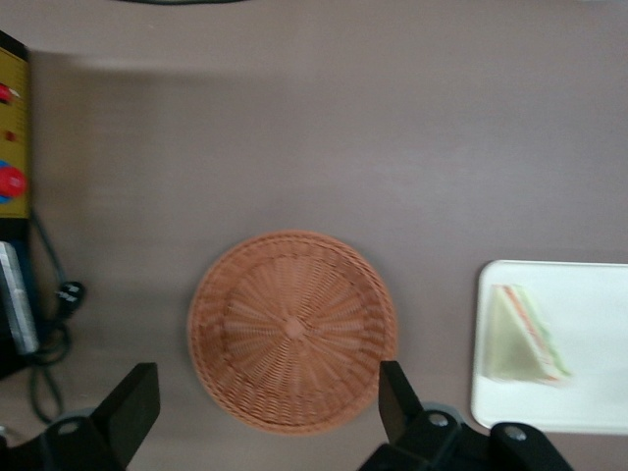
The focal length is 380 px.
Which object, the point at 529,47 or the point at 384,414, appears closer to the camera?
the point at 384,414

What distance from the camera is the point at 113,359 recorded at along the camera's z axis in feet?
1.953

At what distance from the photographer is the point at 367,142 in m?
0.577

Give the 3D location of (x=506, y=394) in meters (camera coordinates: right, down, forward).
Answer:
(0.297, 0.242, 0.591)

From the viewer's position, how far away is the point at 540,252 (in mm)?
583

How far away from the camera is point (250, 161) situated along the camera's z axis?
0.579m

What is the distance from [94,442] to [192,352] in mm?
470

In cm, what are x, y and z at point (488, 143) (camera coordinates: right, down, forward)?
(26.1, -14.7, 57.6)

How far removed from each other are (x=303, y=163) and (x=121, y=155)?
0.920 feet

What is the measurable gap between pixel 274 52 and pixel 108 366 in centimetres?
55.0

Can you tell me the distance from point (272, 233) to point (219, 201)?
0.371ft

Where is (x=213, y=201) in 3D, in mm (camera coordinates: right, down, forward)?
(-158, -59, 582)

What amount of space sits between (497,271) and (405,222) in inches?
6.27

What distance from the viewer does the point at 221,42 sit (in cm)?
57.2

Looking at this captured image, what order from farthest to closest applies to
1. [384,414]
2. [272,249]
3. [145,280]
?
[145,280] > [272,249] > [384,414]

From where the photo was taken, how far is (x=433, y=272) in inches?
23.05

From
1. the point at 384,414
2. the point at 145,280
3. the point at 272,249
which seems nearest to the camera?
the point at 384,414

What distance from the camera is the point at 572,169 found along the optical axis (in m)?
0.577

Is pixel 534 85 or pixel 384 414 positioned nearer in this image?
pixel 384 414

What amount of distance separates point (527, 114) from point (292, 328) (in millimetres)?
481

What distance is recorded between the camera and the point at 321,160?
0.578 metres

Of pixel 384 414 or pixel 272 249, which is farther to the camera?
pixel 272 249

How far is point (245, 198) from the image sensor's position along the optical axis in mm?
582
